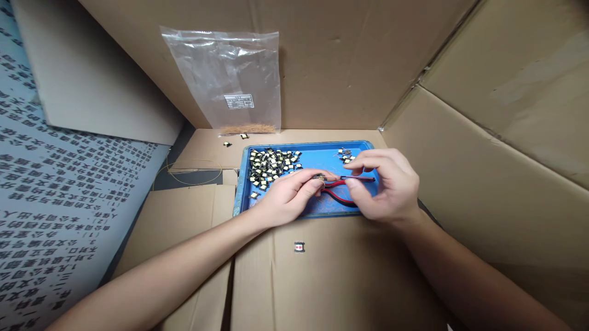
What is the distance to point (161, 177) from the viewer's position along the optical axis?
1.158 ft

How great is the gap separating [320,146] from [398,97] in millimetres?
235

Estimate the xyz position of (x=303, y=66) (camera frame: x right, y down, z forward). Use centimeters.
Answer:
(2.1, -26.1, 29.0)

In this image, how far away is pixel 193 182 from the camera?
1.110 ft

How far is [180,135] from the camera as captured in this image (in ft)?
1.463

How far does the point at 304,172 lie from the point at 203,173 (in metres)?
0.277

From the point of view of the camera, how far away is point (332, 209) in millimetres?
299

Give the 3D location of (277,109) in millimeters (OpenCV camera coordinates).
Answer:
(-38, -189, 370)

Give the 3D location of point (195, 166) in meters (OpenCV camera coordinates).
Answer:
(-0.248, 0.001, 0.373)

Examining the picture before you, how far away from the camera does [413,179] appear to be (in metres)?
0.162

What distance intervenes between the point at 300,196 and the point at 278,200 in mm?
31

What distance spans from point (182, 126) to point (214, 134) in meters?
0.129

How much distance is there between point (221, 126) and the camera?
419mm

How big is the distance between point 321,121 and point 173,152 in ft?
1.408

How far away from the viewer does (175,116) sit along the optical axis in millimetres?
436

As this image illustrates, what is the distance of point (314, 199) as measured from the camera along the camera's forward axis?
310 millimetres

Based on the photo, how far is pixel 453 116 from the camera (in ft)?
0.810

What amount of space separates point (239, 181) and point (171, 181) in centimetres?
17.6
